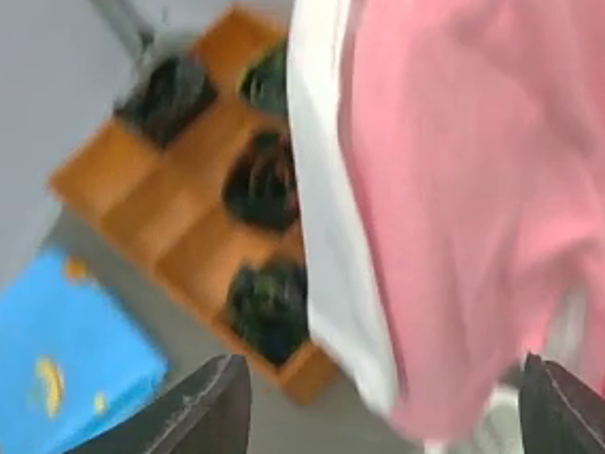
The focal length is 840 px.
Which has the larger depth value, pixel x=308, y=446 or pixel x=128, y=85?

Between pixel x=308, y=446 and pixel x=128, y=85, the greater distance from the camera belongs to pixel x=128, y=85.

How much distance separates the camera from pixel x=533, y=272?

From the lens, pixel x=533, y=272 is about 342 millimeters away.

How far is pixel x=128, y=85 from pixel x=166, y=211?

Measured point to point, pixel x=128, y=85 and pixel x=166, y=211 are 284 millimeters apart.

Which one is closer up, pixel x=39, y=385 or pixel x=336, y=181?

Of the two, pixel x=39, y=385 and pixel x=336, y=181, the one nearest the camera is pixel x=336, y=181.

